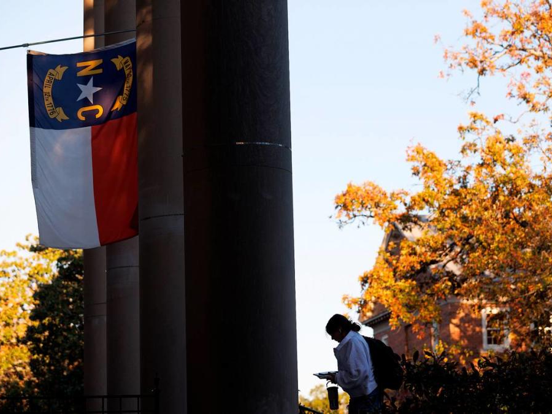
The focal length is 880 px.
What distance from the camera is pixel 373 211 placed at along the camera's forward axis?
91.6 feet

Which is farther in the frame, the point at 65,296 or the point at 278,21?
the point at 65,296

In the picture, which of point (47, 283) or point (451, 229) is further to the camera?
point (47, 283)

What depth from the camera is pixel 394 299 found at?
27.0 metres

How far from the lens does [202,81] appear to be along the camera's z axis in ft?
19.6

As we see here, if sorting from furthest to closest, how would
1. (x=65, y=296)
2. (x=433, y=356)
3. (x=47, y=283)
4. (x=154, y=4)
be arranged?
(x=47, y=283) > (x=65, y=296) > (x=154, y=4) > (x=433, y=356)

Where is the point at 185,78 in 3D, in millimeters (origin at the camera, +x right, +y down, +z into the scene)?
(-624, -889, 6104)

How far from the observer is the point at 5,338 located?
4860 cm

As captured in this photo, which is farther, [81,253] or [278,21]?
[81,253]

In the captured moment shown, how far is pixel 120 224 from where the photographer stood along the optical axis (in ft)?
37.1

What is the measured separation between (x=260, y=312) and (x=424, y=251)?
22.4m

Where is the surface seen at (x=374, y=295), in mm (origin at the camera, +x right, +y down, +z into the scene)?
(3033, 2721, 27221)

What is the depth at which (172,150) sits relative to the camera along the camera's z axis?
9.87 metres

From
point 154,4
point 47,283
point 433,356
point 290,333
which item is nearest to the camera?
point 290,333

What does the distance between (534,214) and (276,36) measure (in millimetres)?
18984

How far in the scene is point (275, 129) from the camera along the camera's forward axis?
594 centimetres

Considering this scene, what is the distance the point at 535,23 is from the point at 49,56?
16.1m

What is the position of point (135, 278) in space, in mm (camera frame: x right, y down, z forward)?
(-2285, 1170, 14425)

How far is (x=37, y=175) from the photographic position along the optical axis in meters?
11.4

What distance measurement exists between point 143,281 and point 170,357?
93 cm

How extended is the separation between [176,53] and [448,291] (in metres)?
18.7

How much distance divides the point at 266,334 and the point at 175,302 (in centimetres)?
408

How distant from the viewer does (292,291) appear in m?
5.85
